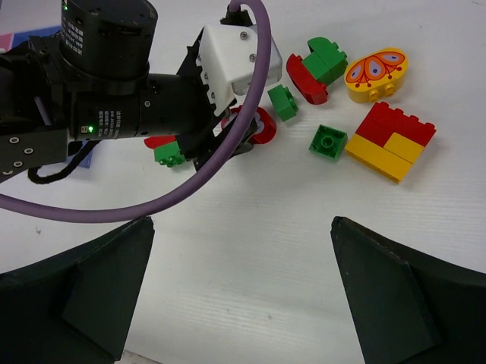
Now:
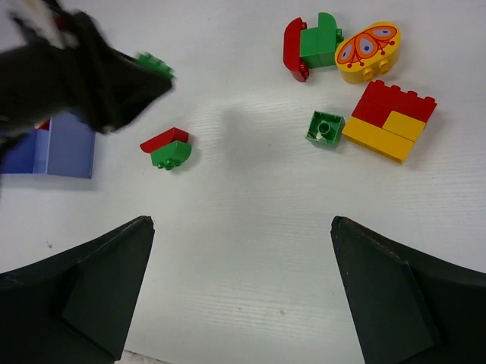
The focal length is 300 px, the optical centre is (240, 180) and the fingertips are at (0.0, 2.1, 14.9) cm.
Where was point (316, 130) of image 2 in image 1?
[320, 143]
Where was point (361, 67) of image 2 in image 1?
[368, 88]
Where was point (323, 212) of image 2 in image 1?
[318, 222]
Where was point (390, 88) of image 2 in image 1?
[394, 111]
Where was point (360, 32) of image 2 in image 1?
[370, 55]
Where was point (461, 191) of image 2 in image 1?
[451, 214]
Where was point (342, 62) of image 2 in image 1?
[351, 81]
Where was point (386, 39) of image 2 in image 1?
[394, 64]
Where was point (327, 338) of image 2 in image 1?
[311, 345]
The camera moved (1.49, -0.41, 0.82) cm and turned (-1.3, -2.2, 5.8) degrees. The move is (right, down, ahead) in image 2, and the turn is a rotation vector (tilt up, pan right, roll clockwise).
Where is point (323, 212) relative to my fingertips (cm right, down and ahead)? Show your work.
Same point in image 1: (318, 222)
Lens distortion: small
Corrected for the turn = (318, 222) rotated by (1.3, 2.2, -5.8) degrees = (334, 207)
Shift in x = 334 - 323 = 11 px
Pixels from centre = 334 - 240 = 94 px
Depth = (focal length · move right - pixels from centre · move ahead) / shift = (300 · 1.49 - 94 · 0.82) / 11 = (447 - 77.08) / 11 = 369.92 / 11 = 33.6 cm
Right of the camera = (x - centre x) · depth / focal length = (323 - 240) · 33.6 / 300 = 9.3 cm
Down from the camera = (y - centre y) · depth / focal length = (212 - 180) · 33.6 / 300 = 3.6 cm
Offset = (right, down, depth) - fingertips = (9.3, 3.6, 33.6) - (0.0, 2.1, 14.9) = (9.3, 1.5, 18.7) cm
Between the fingers? no
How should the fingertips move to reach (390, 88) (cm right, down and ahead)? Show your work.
Same point in image 1: (394, 111)
Lens distortion: small
Corrected for the turn = (394, 111) rotated by (1.3, 2.2, -5.8) degrees = (401, 86)
Shift in x = 401 - 390 = 11 px
Pixels from centre = 401 - 240 = 161 px
Depth = (focal length · move right - pixels from centre · move ahead) / shift = (300 · 1.49 - 161 · 0.82) / 11 = (447 - 132.02) / 11 = 314.98 / 11 = 28.6 cm
Right of the camera ≈ 14.5 cm
Down from the camera ≈ -8.9 cm
Offset = (right, down, depth) - fingertips = (14.5, -8.9, 28.6) - (0.0, 2.1, 14.9) = (14.5, -11.0, 13.7) cm
Between the fingers? no
